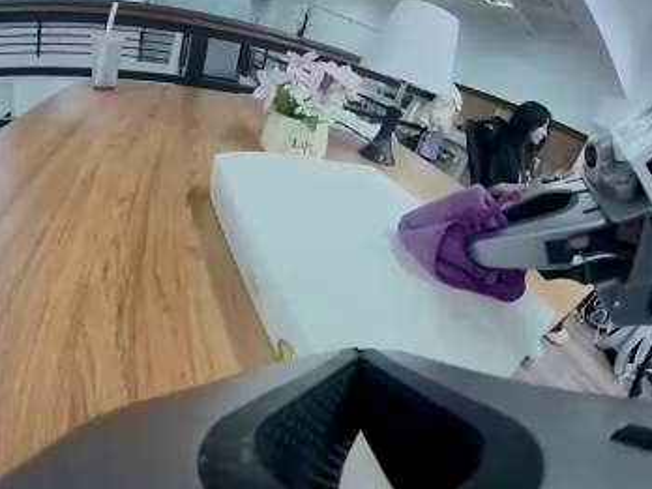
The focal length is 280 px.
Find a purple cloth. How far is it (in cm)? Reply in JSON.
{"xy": [435, 233], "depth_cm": 21.9}
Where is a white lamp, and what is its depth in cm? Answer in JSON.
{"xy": [414, 49], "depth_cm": 52.7}
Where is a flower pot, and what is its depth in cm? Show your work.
Pixel: (285, 135)
Edges: (263, 129), (325, 145)
Span in the image = √((325 - 263)² + (145 - 129)²) = 64 px
Actual span ≈ 11.8 cm
Depth = focal length × actual span / span in the image = 280 × 11.8 / 64 = 51.6 cm
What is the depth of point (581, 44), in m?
3.276
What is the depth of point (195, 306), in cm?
19.7
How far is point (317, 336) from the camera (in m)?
0.153
